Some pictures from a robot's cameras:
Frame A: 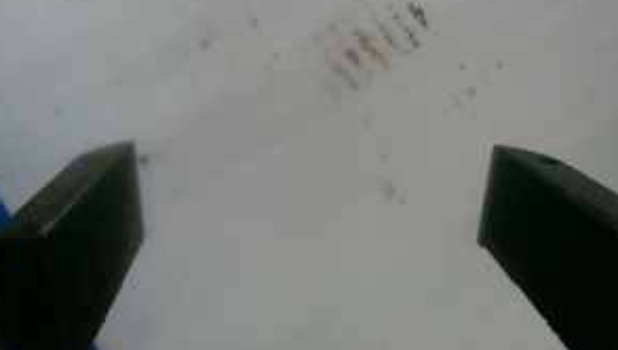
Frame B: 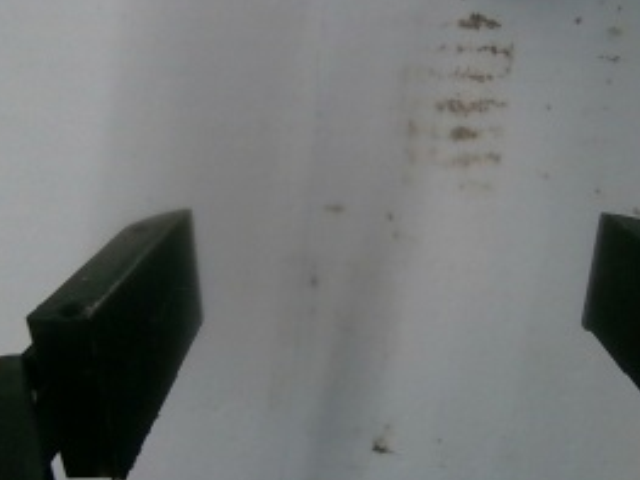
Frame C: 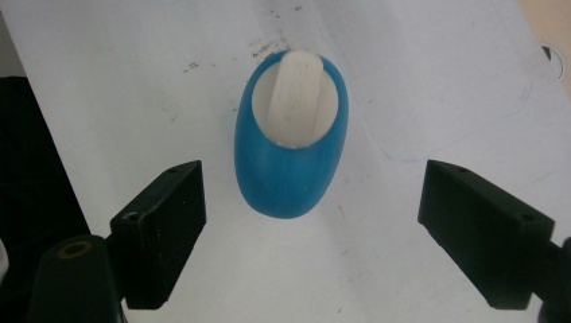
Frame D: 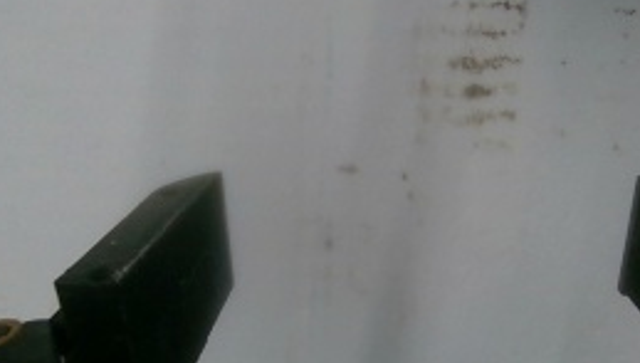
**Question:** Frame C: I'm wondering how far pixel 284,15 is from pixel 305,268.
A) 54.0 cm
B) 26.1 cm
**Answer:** B

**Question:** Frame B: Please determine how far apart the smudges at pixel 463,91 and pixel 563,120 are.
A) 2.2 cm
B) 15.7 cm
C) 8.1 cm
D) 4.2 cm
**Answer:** D

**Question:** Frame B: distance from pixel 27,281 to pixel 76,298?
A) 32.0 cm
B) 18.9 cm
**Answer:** B

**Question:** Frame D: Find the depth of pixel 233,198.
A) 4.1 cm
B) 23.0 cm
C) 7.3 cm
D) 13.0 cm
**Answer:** B

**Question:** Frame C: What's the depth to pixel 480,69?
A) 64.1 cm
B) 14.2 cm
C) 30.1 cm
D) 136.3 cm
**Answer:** C

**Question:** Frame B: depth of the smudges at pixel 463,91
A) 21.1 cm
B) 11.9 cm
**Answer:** A

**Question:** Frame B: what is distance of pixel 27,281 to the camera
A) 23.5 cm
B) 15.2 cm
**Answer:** A

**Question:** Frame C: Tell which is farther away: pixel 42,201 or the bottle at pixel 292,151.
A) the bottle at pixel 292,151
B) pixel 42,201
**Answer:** B

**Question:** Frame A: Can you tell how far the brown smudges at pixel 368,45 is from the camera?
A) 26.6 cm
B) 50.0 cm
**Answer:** A

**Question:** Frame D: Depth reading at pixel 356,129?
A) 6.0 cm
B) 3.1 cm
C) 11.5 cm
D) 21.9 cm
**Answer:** D

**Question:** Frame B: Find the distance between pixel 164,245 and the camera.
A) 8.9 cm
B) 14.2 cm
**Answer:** A

